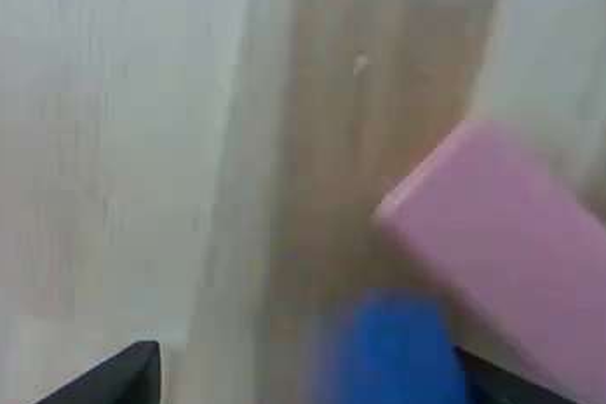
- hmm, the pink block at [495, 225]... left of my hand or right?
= right
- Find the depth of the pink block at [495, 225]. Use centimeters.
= 9.8
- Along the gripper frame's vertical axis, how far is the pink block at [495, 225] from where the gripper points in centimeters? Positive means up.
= +2.9
